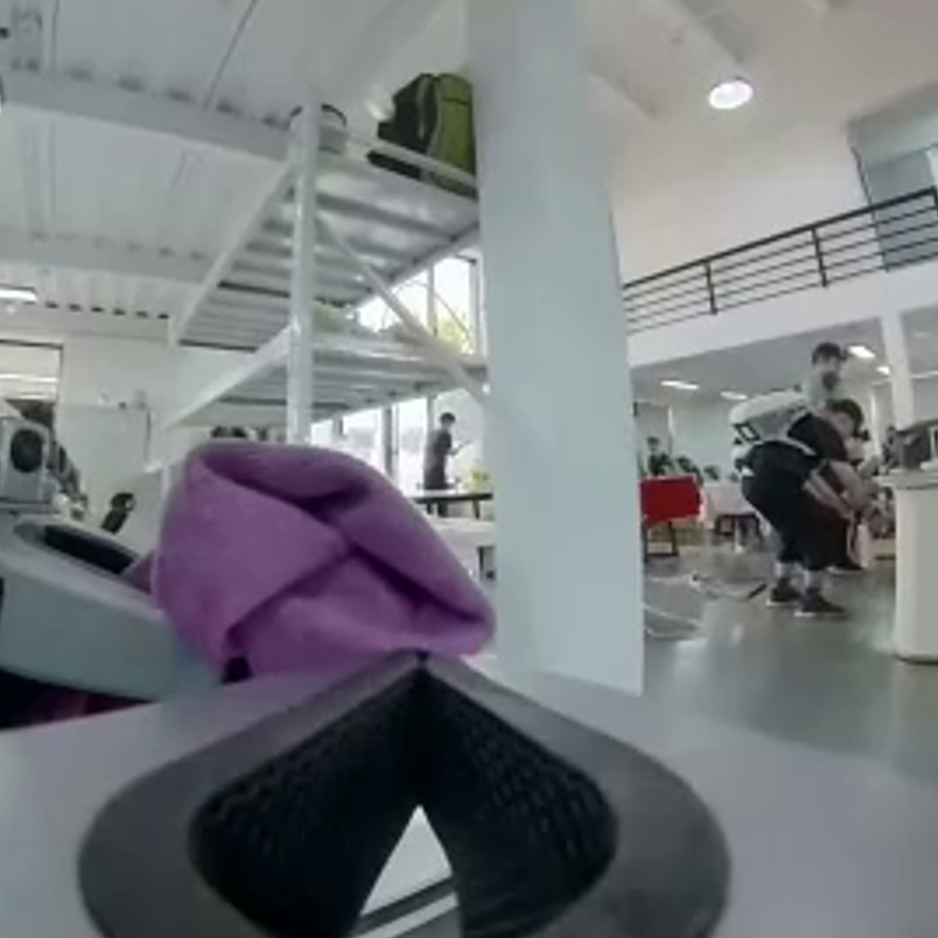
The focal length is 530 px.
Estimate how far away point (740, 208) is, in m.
5.991
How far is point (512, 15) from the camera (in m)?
1.187
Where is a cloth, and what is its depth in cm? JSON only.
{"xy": [288, 558], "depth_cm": 14.0}
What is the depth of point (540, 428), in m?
1.073
